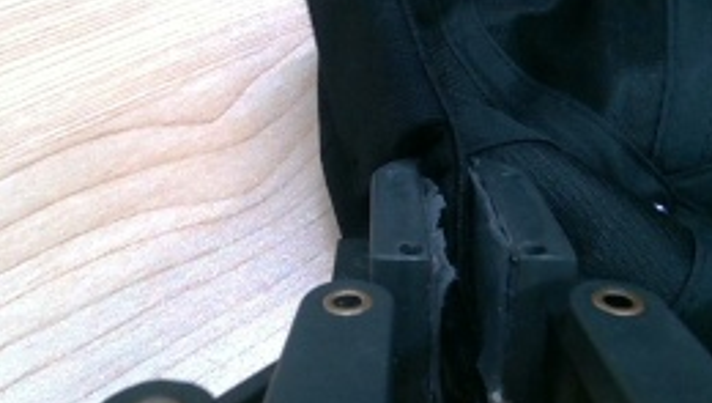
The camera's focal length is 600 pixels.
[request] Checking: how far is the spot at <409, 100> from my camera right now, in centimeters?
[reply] ~9.6 centimeters
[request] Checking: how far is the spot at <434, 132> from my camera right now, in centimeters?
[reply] ~9.7 centimeters
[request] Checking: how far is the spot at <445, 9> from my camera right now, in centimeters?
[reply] ~17.5 centimeters
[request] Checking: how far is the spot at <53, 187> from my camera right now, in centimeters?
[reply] ~15.0 centimeters
